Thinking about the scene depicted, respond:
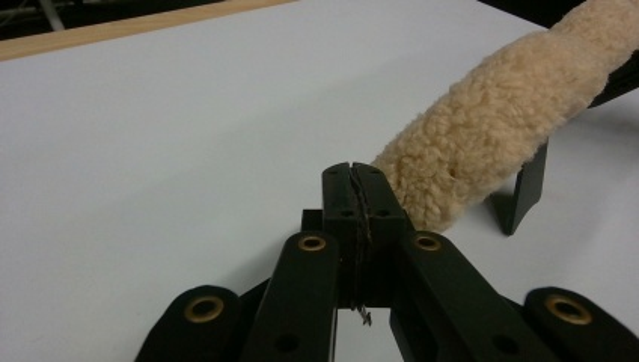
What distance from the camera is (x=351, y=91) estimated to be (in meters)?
0.31

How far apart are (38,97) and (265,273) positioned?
9.27 inches

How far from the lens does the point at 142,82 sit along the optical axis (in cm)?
28.1

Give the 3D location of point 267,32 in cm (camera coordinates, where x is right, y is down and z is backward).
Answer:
(-5.9, -17.0, -37.1)

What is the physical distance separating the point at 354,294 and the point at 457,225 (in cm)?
15.2

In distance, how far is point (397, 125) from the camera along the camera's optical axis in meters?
0.28

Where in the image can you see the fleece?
(489, 113)

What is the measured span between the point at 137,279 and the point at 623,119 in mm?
445

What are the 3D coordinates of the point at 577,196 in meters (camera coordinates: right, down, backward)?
(0.194, 0.012, -0.244)

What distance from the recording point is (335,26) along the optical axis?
1.320 ft

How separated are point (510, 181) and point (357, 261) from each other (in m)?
0.21

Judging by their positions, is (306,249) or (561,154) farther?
(561,154)

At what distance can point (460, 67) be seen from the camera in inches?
14.37

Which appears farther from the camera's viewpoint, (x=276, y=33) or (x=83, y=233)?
(x=276, y=33)

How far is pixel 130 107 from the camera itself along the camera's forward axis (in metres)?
0.26

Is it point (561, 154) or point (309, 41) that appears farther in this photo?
point (309, 41)

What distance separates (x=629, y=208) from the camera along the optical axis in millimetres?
241

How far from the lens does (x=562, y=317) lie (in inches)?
2.15
